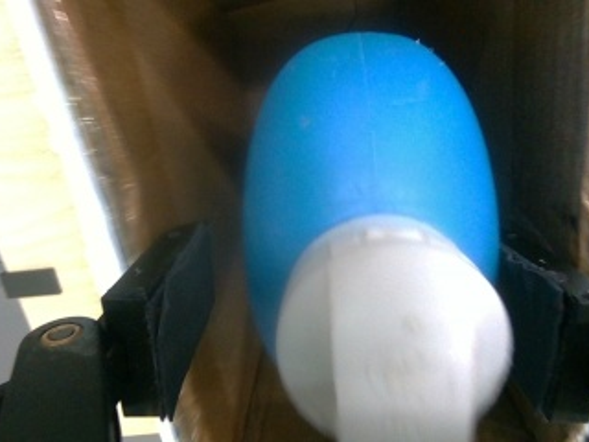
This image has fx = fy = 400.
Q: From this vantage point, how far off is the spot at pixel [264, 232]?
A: 7.5 cm from the camera.
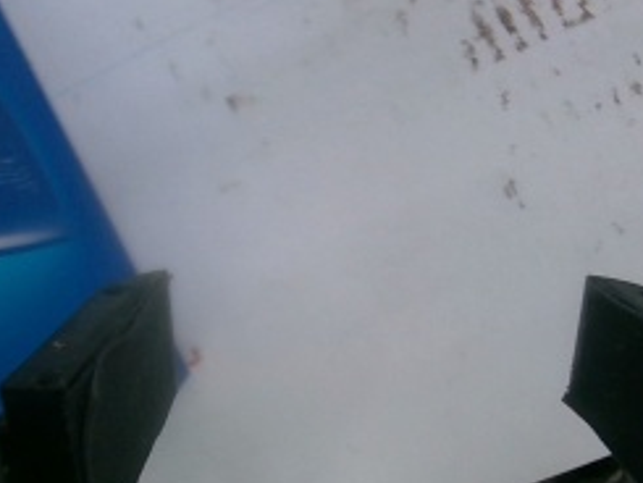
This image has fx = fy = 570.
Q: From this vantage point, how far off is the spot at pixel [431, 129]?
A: 28.3 cm from the camera.
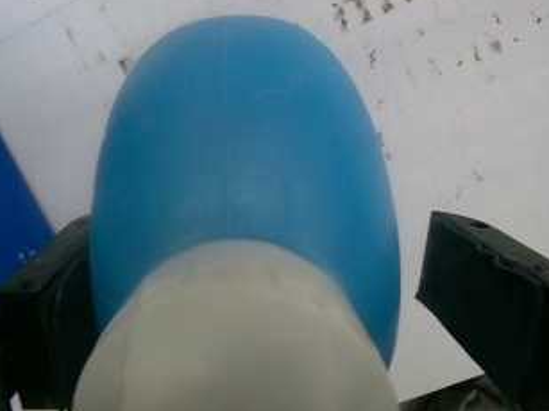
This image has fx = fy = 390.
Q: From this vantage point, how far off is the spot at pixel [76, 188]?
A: 21.5 cm from the camera.
